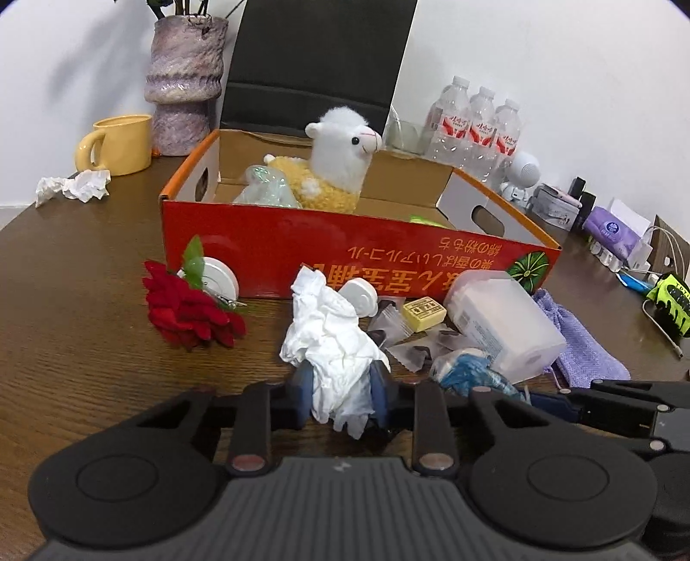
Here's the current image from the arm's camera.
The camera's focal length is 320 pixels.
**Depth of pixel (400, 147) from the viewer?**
Roughly 54.9cm from the viewpoint.

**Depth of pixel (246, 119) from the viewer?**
Roughly 42.7cm from the viewpoint.

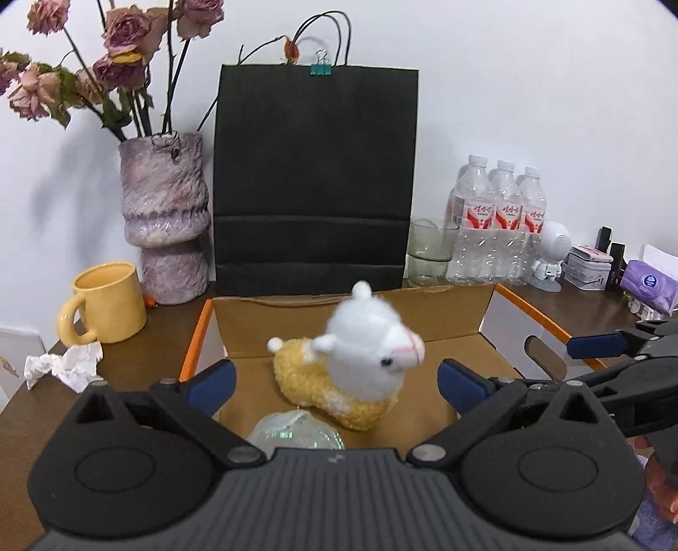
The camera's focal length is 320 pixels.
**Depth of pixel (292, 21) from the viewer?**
Roughly 36.3cm from the viewpoint.

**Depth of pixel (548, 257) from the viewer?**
Roughly 51.8cm from the viewpoint.

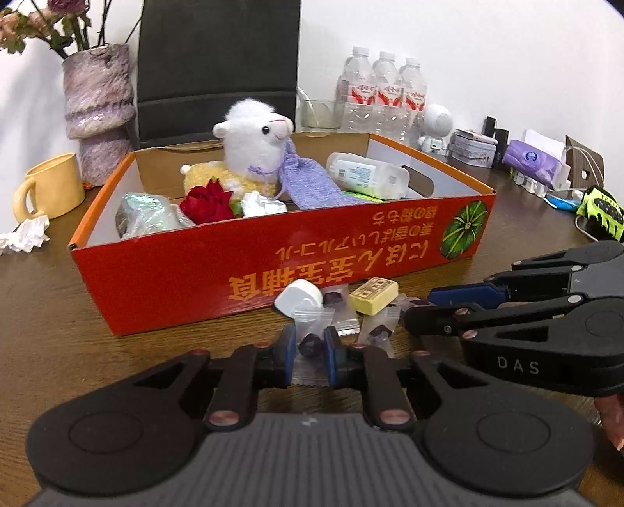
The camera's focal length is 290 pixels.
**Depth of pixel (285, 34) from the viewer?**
Roughly 34.2cm from the viewpoint.

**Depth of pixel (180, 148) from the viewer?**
Roughly 30.4cm from the viewpoint.

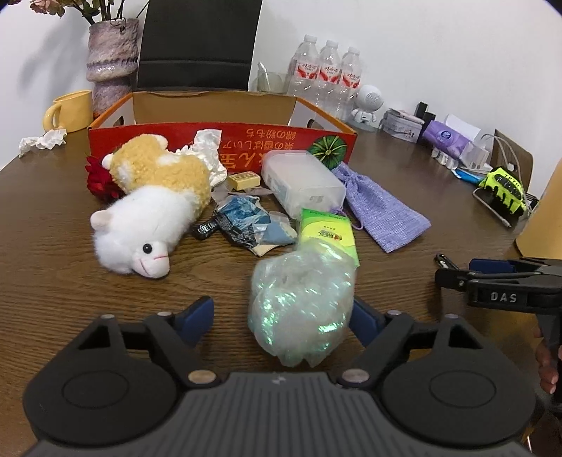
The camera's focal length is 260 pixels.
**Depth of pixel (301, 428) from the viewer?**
Roughly 4.2cm from the viewpoint.

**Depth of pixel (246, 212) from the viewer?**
Roughly 22.7cm from the viewpoint.

